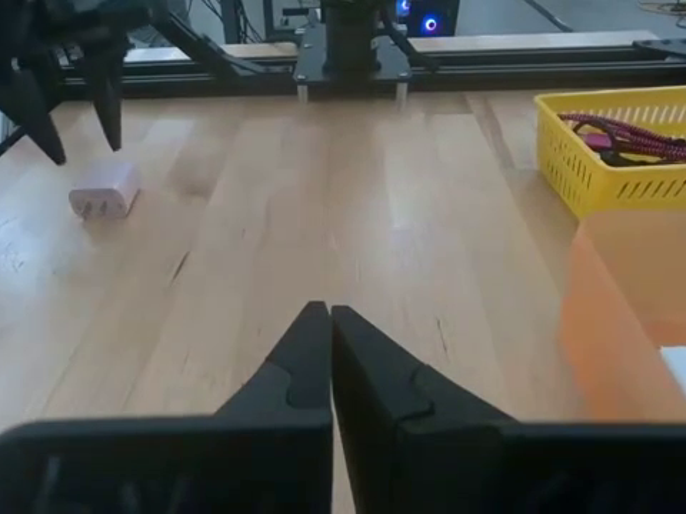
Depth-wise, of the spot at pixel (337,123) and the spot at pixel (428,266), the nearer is the spot at pixel (428,266).
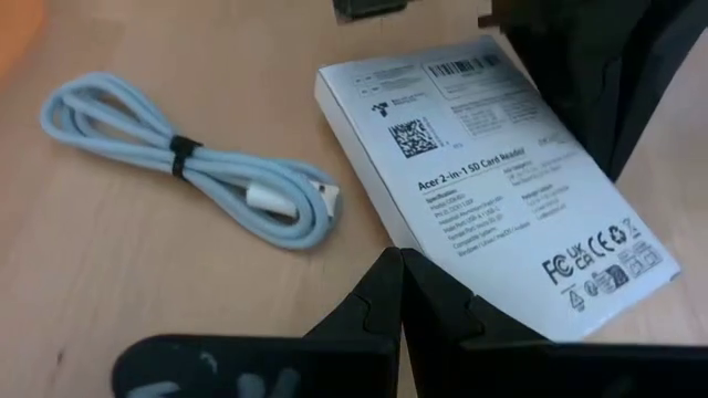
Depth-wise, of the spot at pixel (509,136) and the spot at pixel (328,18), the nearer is the spot at pixel (509,136).
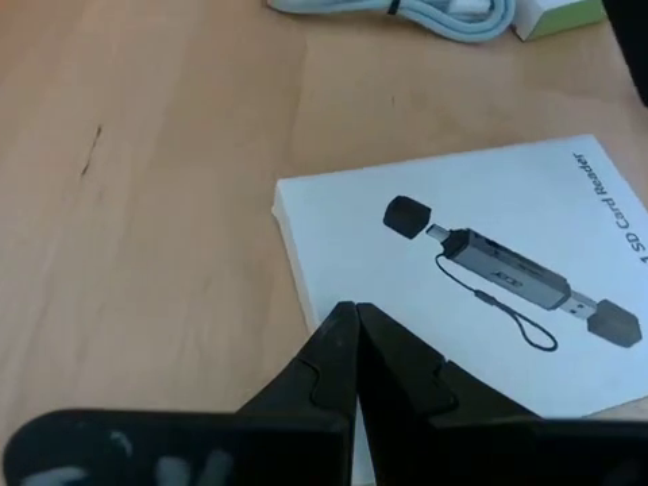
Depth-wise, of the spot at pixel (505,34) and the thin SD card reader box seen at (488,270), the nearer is the thin SD card reader box seen at (488,270).
